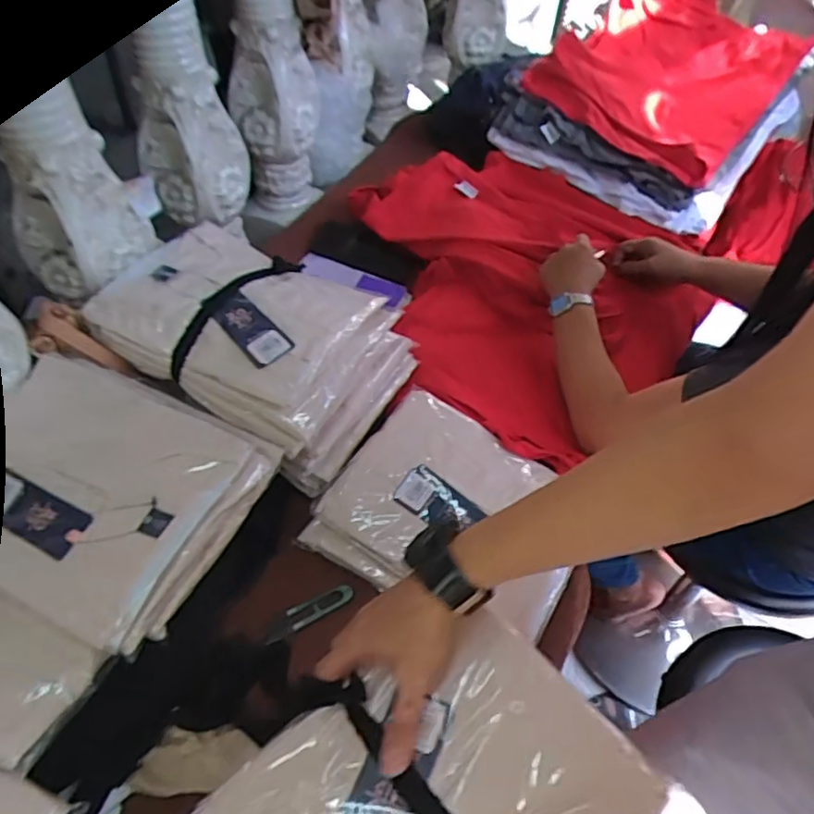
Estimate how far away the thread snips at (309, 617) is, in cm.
61.8
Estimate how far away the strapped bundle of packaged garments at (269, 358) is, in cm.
72.5
